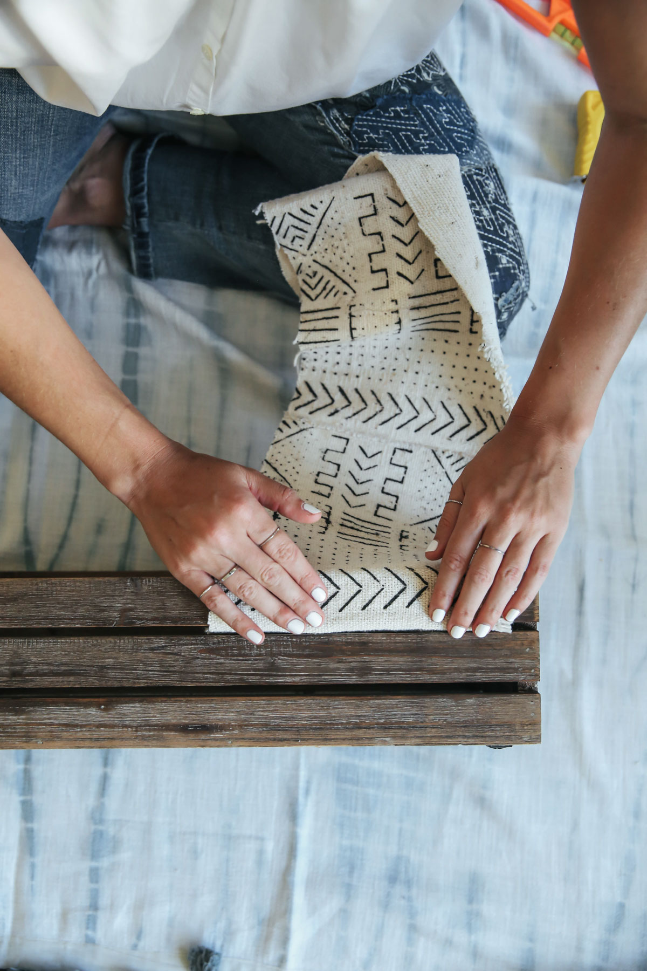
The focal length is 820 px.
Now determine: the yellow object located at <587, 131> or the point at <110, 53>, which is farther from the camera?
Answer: The yellow object located at <587, 131>, by depth.
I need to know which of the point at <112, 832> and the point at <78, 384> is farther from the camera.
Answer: My answer is the point at <112, 832>.
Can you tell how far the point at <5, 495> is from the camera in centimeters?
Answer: I'd say 62.5 centimetres.
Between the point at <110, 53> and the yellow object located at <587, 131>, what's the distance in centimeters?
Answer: I'd say 42.7 centimetres.
